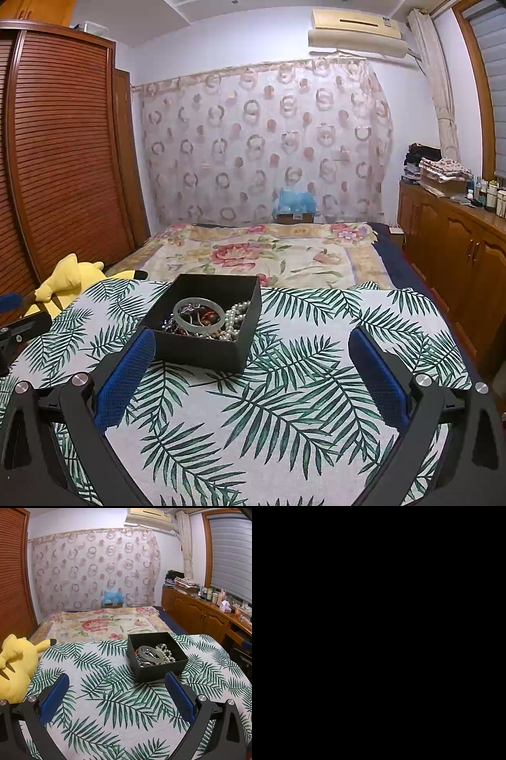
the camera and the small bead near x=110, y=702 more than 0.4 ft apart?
yep
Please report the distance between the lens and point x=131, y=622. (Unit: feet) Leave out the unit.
4.0
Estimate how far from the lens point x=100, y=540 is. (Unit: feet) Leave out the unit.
5.0
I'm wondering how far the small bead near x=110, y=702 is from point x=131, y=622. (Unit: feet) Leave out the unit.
3.4
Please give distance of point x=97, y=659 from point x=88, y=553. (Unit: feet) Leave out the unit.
6.6
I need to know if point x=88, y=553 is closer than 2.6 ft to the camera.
nope
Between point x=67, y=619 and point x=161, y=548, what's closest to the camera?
point x=67, y=619
